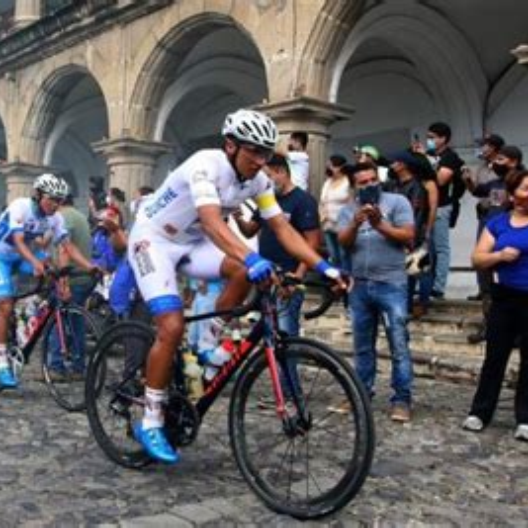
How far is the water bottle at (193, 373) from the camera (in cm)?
382.0
